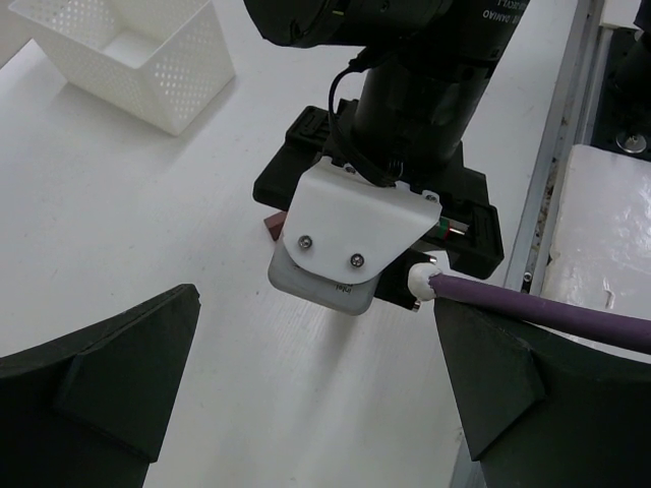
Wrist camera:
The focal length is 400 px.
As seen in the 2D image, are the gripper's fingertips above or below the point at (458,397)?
Above

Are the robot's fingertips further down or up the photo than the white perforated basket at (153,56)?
Down

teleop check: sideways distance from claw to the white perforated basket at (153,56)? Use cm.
Left 16.5 centimetres

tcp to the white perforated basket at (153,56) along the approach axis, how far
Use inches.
12.2 inches

